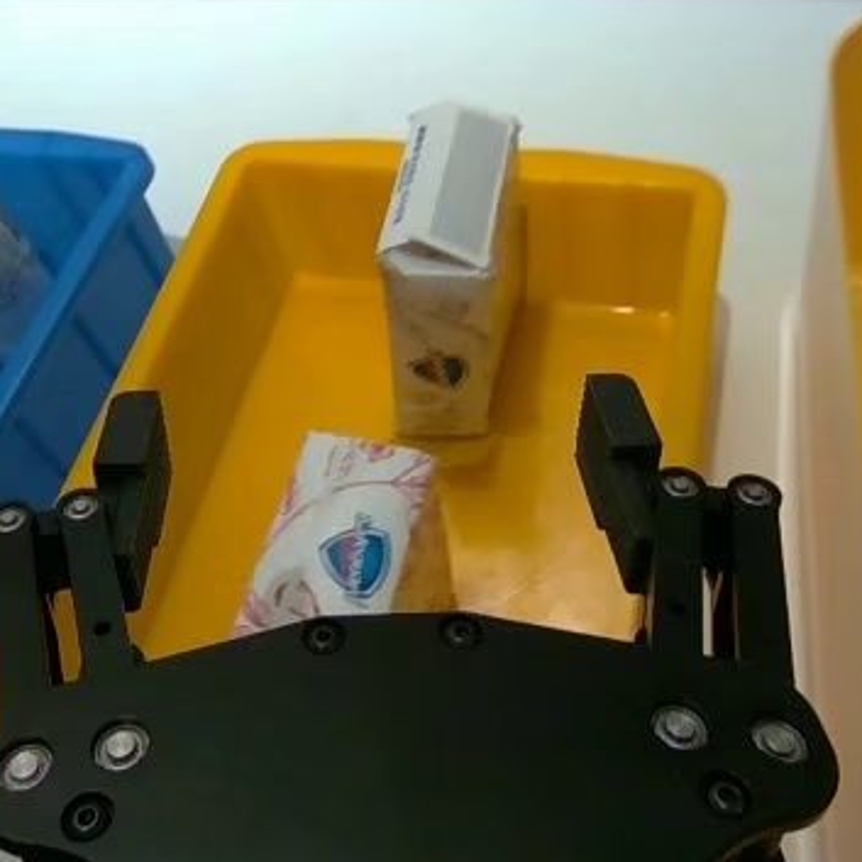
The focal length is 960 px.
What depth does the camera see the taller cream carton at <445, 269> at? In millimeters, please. 270
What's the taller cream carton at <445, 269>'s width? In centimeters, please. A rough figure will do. 3
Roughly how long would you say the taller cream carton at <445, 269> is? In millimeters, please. 118
